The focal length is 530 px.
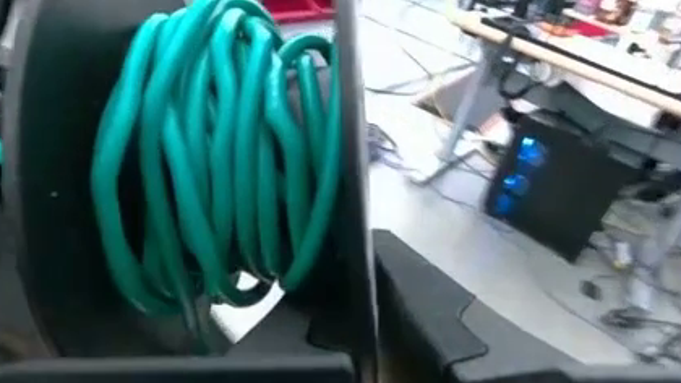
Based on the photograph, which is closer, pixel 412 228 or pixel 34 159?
pixel 34 159

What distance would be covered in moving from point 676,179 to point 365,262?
2568mm

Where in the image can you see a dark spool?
[54, 189]

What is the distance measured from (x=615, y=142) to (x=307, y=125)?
7.611 ft

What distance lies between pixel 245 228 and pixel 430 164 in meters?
2.602

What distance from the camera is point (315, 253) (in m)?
0.084

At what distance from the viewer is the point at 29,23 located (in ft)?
0.237

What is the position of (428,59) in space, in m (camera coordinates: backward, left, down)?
(-4.093, -0.688, -1.038)

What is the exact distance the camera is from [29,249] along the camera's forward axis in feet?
0.246

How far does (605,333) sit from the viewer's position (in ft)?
6.293

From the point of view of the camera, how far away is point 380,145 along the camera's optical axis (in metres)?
2.720

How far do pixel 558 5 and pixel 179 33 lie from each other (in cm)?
240.3

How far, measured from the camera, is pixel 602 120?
6.979 feet

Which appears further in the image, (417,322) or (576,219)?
(576,219)

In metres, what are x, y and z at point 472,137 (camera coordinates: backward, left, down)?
(-3.141, -0.780, -0.326)

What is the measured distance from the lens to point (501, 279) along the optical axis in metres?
2.030

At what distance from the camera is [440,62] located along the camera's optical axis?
4.084 meters

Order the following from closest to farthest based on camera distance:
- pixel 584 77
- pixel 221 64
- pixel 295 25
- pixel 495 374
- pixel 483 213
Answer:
pixel 495 374 → pixel 221 64 → pixel 584 77 → pixel 483 213 → pixel 295 25

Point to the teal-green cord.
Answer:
(219,156)
